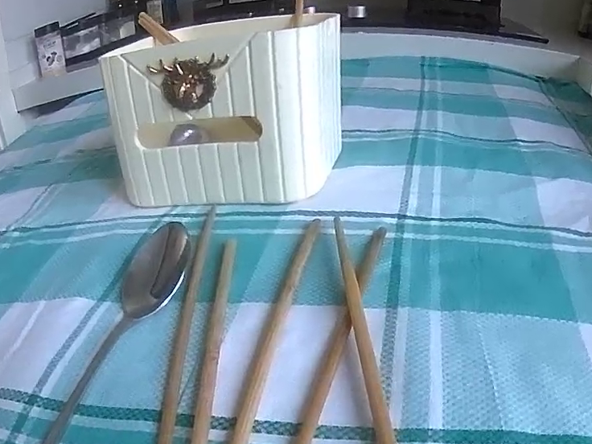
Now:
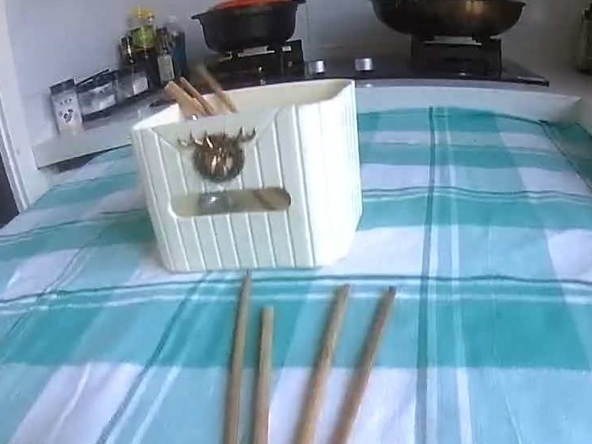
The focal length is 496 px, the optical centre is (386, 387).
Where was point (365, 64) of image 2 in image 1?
[358, 12]
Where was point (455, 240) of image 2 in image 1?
[438, 180]
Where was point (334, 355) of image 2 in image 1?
[296, 291]
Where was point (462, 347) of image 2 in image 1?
[437, 289]
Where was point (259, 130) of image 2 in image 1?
[232, 56]
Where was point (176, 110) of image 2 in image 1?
[150, 41]
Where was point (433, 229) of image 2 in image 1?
[415, 169]
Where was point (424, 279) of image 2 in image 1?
[401, 218]
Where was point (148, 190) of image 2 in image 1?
[115, 120]
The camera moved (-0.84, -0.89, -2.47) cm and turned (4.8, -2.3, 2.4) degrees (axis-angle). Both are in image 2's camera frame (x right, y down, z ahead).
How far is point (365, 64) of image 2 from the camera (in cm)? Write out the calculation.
In image 1: (358, 12)
Lens distortion: too large to triangulate
Depth by eye ≈ 76.1 cm
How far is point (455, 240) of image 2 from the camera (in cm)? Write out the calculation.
In image 1: (438, 180)
Lens distortion: too large to triangulate
Depth by eye ≈ 38.3 cm
